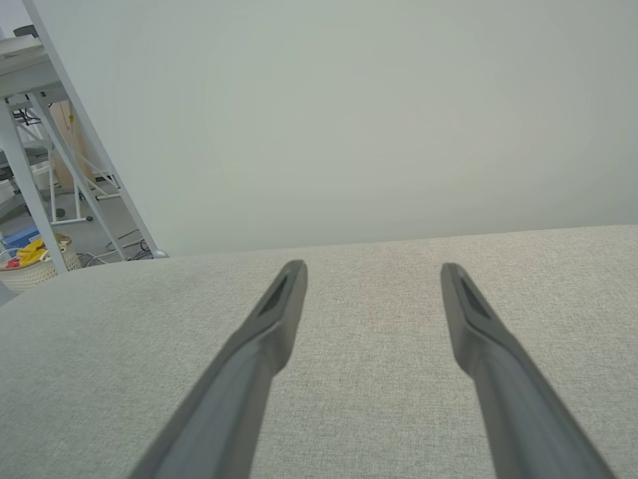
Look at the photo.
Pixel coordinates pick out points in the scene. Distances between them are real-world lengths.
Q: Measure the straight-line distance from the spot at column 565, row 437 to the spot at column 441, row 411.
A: 204 mm
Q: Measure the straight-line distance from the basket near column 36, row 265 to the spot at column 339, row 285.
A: 1535 mm
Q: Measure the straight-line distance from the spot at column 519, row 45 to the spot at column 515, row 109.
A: 96 mm
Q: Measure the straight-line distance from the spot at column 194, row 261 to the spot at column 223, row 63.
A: 366 mm
